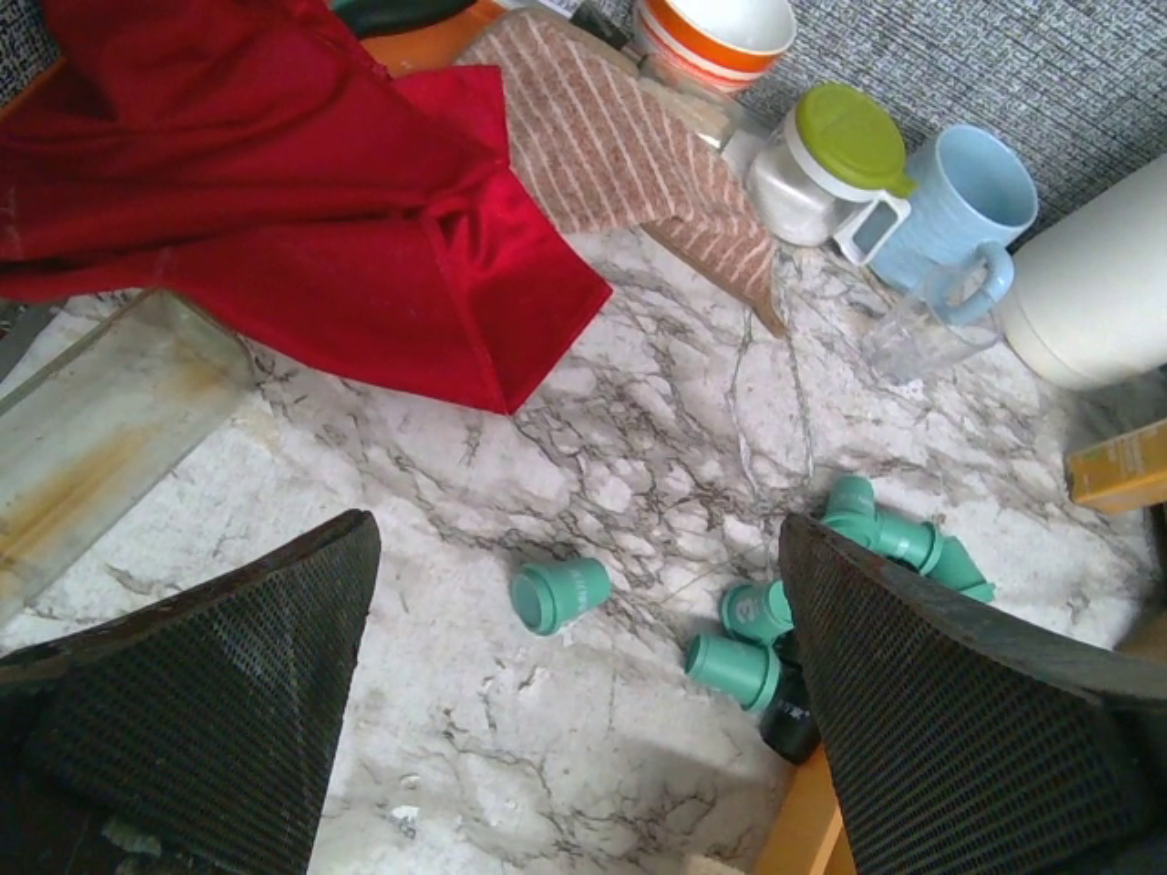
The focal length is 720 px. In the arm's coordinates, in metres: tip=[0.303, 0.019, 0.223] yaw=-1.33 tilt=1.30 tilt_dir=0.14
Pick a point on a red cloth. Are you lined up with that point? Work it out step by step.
Red cloth: pixel (221, 154)
Spot straight below the gripper: (413, 646)
Offset right in the picture ≈ -0.129 m
Offset up in the picture ≈ 0.253 m
Picture right, in the arm's axes = (cos(yaw), sin(yaw)) = (cos(-1.33), sin(-1.33)) = (0.238, -0.971)
Picture up, in the arm's axes = (-sin(yaw), cos(yaw)) = (0.971, 0.238)
Move = offset right × picture right + offset up × picture up = -0.129 × (0.238, -0.971) + 0.253 × (0.971, 0.238) = (0.215, 0.185) m
Goal = tip + move = (0.303, 0.019) + (0.215, 0.185) = (0.518, 0.204) m
Length of the move = √(0.215² + 0.185²) = 0.284 m
Lined up (within 0.02 m)? 0.284 ≥ 0.02, so no
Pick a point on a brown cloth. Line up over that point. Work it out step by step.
Brown cloth: pixel (602, 154)
Spot straight below the gripper: (413, 646)
Offset right in the picture ≈ 0.083 m
Offset up in the picture ≈ 0.295 m
Picture right, in the arm's axes = (cos(yaw), sin(yaw)) = (cos(-1.33), sin(-1.33)) = (0.238, -0.971)
Picture up, in the arm's axes = (-sin(yaw), cos(yaw)) = (0.971, 0.238)
Move = offset right × picture right + offset up × picture up = 0.083 × (0.238, -0.971) + 0.295 × (0.971, 0.238) = (0.306, -0.010) m
Goal = tip + move = (0.303, 0.019) + (0.306, -0.010) = (0.609, 0.009) m
Length of the move = √(0.306² + (-0.010)²) = 0.306 m
Lined up to begin with (within 0.02 m)? 0.306 ≥ 0.02, so no
